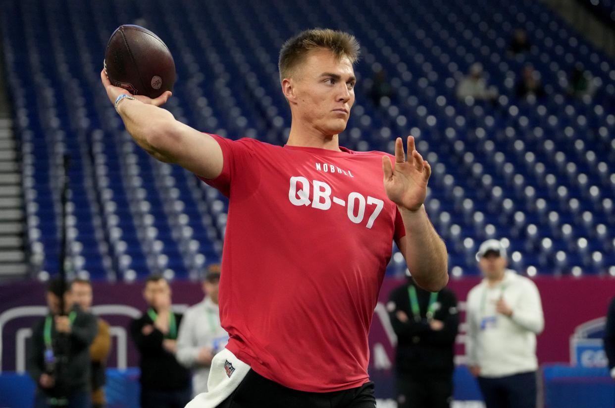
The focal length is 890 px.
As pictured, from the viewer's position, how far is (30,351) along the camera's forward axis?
7.37 meters

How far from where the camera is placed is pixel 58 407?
721 centimetres

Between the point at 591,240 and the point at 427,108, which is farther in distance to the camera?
the point at 427,108

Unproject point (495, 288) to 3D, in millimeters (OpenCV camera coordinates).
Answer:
(1613, 722, 7660)

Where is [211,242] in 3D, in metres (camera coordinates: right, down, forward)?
(-1.36, 0.54, 12.65)

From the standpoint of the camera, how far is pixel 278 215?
2.69 metres

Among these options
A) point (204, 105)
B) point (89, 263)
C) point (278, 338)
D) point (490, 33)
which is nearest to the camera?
point (278, 338)

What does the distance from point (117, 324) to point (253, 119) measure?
7307mm

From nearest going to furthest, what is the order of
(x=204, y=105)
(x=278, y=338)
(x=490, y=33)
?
(x=278, y=338) < (x=204, y=105) < (x=490, y=33)

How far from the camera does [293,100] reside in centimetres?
296

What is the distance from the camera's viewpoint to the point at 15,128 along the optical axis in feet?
52.0

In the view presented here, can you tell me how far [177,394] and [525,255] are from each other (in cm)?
691

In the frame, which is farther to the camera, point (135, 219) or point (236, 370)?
point (135, 219)

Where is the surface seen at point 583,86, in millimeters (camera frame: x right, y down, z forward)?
(5470, -2340, 17719)

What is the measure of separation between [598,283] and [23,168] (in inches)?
354

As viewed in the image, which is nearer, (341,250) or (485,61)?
(341,250)

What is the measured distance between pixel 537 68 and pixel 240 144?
56.2 feet

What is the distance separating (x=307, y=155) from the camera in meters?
2.85

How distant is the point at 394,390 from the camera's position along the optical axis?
8.03m

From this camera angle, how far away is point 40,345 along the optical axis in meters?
7.29

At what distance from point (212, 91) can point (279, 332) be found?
1482 cm

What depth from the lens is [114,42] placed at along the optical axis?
2.88 meters

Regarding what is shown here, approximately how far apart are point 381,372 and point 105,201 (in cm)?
635
